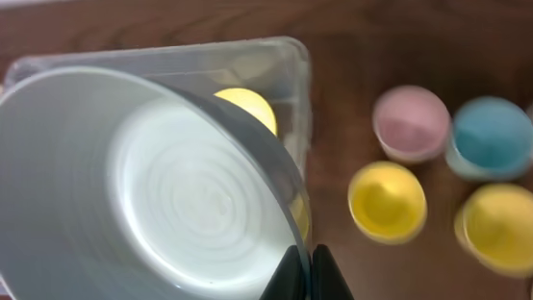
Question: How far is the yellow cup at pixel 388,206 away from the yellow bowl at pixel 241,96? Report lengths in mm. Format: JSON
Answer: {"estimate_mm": 225}

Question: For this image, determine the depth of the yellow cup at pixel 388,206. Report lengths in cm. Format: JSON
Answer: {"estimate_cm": 35.6}

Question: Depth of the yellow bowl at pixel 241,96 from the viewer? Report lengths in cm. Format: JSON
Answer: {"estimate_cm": 39.8}

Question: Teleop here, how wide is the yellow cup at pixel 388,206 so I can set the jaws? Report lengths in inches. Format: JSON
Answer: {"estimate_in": 3.0}

